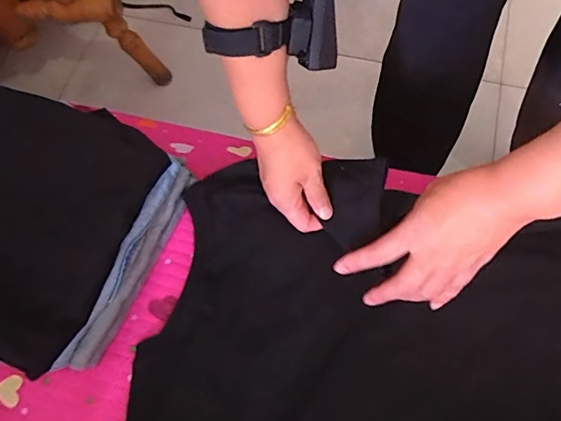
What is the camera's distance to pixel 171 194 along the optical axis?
1.776ft

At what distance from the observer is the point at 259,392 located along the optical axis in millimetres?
483

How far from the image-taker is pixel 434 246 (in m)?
0.396

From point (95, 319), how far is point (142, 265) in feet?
0.237

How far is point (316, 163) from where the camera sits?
448 mm

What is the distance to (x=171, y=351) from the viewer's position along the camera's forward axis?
508mm

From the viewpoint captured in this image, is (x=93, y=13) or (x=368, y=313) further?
(x=93, y=13)

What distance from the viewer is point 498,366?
498 mm

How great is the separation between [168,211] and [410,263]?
282 millimetres

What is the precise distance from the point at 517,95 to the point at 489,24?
17.33 inches

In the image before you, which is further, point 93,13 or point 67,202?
point 93,13

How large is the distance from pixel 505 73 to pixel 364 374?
828 millimetres

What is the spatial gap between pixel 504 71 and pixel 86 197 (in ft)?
3.020

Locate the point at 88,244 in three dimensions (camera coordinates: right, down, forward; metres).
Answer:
(-0.190, 0.032, 0.479)

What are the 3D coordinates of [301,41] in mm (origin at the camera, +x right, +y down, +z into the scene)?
(18, -140, 380)

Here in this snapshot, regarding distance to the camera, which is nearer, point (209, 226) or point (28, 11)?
point (209, 226)

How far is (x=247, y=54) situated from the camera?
1.200 ft

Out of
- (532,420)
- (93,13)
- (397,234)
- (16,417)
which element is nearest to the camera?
(397,234)

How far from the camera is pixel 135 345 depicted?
52.8 centimetres

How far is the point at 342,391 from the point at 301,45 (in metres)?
0.329

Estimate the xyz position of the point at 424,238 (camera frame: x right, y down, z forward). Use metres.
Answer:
(0.123, 0.023, 0.397)

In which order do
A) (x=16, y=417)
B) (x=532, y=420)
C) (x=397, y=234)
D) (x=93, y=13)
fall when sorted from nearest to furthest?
(x=397, y=234), (x=532, y=420), (x=16, y=417), (x=93, y=13)

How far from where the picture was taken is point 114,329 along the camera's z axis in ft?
1.733
